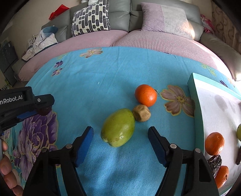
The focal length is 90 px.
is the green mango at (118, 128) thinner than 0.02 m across no
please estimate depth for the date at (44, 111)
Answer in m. That's 0.110 m.
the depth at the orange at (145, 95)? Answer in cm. It's roughly 12.5 cm from the lens.
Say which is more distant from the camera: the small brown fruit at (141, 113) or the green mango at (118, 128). The small brown fruit is more distant.
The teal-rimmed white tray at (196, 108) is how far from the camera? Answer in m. The camera is 0.111 m from the teal-rimmed white tray at (196, 108).
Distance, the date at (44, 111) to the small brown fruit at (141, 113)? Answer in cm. Around 15.0 cm.
